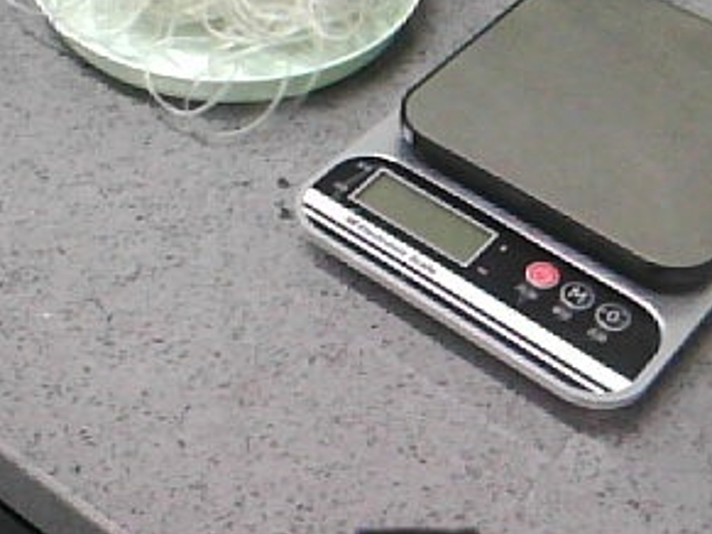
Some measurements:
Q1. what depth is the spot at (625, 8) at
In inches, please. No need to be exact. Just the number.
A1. 21

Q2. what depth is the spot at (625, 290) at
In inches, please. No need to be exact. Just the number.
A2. 17

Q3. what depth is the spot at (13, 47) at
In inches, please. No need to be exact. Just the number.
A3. 21

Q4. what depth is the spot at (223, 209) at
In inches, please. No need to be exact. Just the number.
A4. 19

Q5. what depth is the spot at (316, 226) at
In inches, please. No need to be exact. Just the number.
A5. 18

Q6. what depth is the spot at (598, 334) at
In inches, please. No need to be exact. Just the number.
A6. 17

